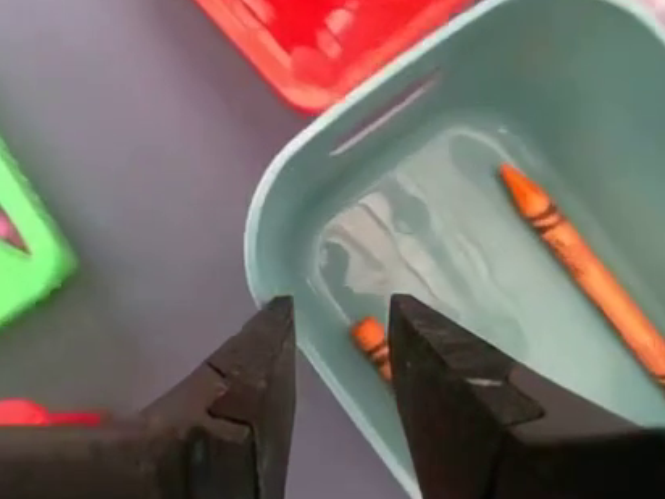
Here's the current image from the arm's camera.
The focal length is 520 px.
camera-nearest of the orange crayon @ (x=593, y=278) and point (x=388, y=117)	point (x=388, y=117)
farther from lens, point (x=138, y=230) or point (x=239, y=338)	point (x=138, y=230)
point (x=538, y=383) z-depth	70 millimeters
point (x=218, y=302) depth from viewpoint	159 millimeters
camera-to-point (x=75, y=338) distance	154 millimeters
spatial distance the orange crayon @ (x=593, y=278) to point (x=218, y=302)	113 millimeters
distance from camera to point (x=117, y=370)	155 millimeters
